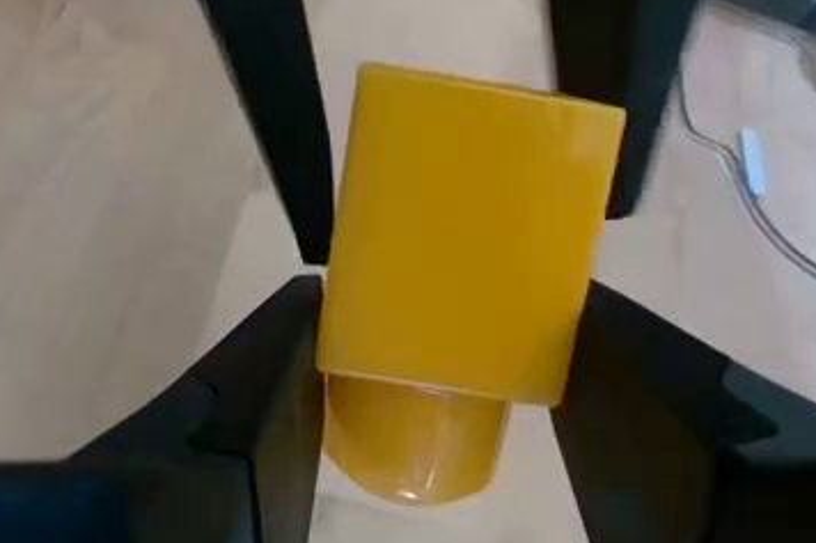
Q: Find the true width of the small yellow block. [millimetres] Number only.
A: 30
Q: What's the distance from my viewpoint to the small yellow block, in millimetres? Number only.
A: 85
